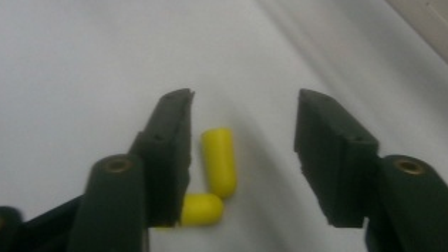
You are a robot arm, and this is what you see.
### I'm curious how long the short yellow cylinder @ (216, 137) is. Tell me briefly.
At full length, the short yellow cylinder @ (216, 137) measures close to 25 millimetres.

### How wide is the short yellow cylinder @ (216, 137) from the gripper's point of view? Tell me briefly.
The width across the short yellow cylinder @ (216, 137) works out to 11 millimetres.

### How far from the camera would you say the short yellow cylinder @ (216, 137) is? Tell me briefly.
In camera coordinates, the short yellow cylinder @ (216, 137) has a depth of 118 millimetres.

